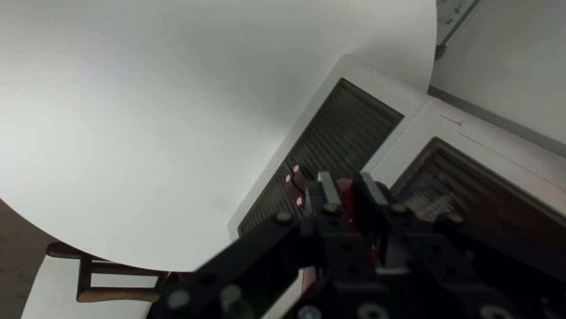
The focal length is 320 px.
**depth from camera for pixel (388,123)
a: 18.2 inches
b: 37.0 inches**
a

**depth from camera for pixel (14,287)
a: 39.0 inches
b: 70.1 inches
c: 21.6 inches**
b

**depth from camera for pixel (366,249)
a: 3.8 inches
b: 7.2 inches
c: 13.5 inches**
a

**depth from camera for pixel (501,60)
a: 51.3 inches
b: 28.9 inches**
b

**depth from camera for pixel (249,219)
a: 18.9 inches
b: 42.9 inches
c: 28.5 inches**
c

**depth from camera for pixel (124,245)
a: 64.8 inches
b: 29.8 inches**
b

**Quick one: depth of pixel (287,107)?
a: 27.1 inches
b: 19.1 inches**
a

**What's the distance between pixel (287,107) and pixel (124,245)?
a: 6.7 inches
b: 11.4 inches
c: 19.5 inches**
c

